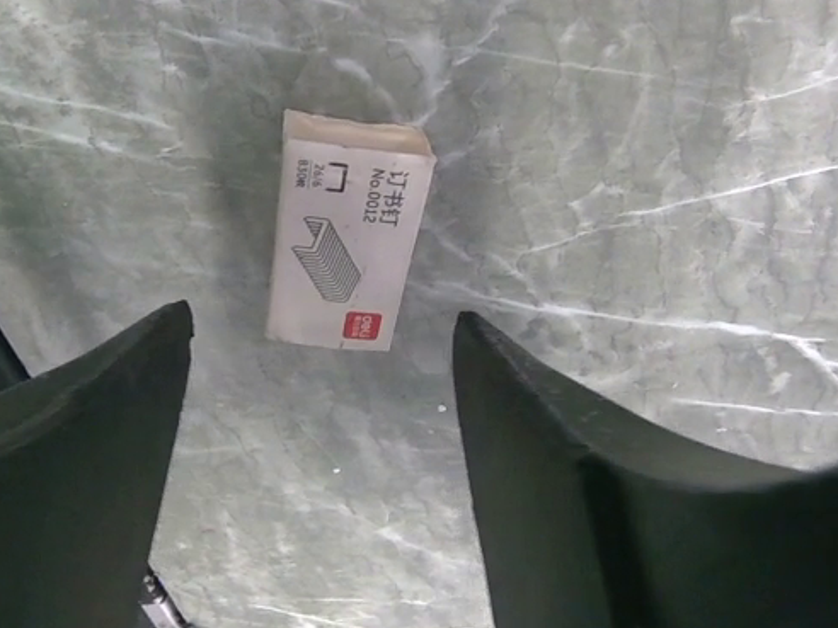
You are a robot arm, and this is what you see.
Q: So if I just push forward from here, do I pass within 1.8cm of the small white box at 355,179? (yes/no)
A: no
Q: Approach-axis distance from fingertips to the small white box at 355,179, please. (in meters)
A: 0.012m
